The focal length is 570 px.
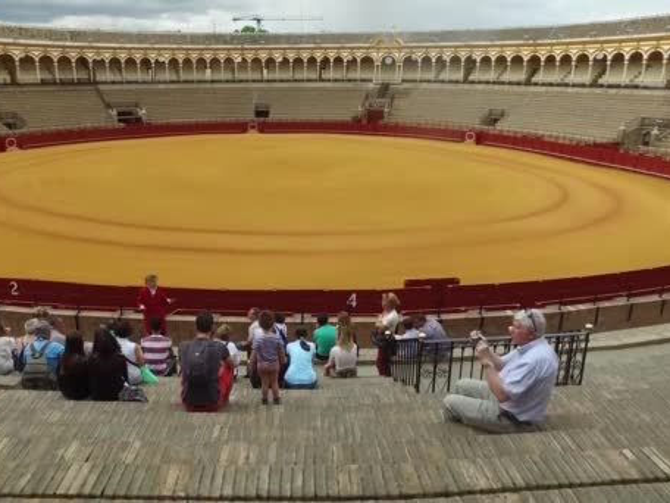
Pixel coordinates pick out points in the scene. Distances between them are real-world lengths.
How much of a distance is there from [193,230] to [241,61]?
193 ft

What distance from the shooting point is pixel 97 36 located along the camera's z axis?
67.6m

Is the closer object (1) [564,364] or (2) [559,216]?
(1) [564,364]

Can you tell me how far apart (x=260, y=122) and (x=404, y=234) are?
38.4 m

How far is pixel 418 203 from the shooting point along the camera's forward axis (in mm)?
24119

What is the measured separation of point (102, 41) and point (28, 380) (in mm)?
69527

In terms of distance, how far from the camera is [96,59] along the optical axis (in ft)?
210

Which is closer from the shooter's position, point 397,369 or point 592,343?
point 397,369

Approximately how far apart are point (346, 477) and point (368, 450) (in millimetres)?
656

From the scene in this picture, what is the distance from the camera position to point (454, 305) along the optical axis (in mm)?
12786

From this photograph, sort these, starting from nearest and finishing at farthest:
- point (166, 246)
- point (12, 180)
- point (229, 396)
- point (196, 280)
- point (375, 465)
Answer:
point (375, 465) < point (229, 396) < point (196, 280) < point (166, 246) < point (12, 180)

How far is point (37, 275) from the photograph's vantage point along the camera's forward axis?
15206mm

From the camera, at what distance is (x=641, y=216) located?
23.2 metres

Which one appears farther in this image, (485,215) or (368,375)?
(485,215)

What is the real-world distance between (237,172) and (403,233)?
13.9 m

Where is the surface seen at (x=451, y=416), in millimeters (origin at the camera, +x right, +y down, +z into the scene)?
(1090, 1547, 5390)

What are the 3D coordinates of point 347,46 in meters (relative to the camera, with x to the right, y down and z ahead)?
(1.52, -25.66, 71.50)

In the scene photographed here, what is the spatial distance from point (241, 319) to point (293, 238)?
6.98 metres

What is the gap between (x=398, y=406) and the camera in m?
6.30

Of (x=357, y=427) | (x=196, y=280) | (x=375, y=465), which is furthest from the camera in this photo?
(x=196, y=280)

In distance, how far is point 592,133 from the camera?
43974 mm

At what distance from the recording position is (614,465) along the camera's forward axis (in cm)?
374

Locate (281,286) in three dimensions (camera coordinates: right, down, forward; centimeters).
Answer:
(-142, 91, 1493)
